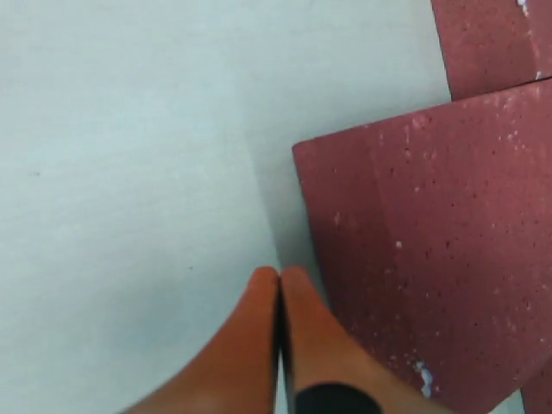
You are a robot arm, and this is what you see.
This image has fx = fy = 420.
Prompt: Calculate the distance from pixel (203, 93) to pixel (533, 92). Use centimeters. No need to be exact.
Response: 15 cm

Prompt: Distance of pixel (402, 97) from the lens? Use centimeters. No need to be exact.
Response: 22 cm

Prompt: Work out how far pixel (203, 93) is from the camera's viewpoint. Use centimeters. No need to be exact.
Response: 17 cm

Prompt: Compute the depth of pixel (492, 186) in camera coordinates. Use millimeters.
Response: 175 mm

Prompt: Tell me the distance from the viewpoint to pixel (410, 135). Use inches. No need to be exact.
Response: 6 in

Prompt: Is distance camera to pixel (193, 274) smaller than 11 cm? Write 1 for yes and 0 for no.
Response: 0

